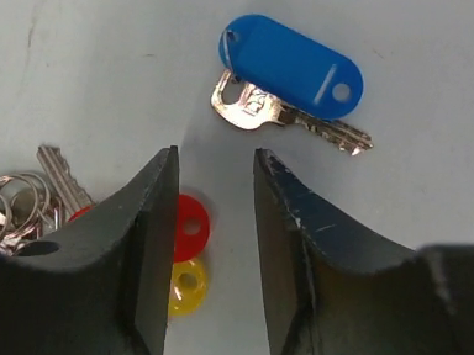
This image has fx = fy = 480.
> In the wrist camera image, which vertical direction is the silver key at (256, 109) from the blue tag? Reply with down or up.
Down
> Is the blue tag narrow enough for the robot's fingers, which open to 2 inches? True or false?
True
